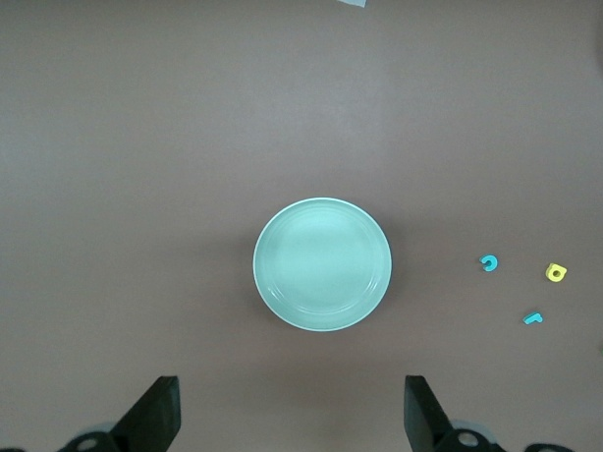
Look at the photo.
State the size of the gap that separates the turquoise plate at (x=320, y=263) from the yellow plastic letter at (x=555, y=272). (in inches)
9.4
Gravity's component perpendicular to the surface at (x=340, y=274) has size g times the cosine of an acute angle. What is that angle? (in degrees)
2
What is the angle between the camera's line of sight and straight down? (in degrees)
9
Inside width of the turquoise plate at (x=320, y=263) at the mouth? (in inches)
7.3
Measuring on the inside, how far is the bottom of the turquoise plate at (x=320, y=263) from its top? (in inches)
0.7
